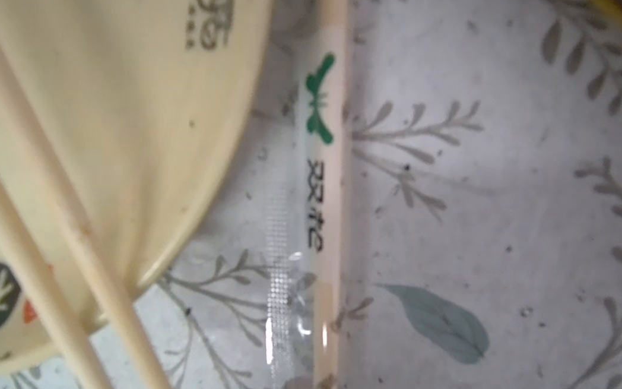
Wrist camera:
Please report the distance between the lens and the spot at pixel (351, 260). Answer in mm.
86mm
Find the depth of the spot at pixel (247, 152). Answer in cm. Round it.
9cm
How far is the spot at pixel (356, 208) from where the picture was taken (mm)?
85mm
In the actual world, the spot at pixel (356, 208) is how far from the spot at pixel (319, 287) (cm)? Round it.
2cm
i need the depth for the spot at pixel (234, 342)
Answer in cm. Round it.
9cm
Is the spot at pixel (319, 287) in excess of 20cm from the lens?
no
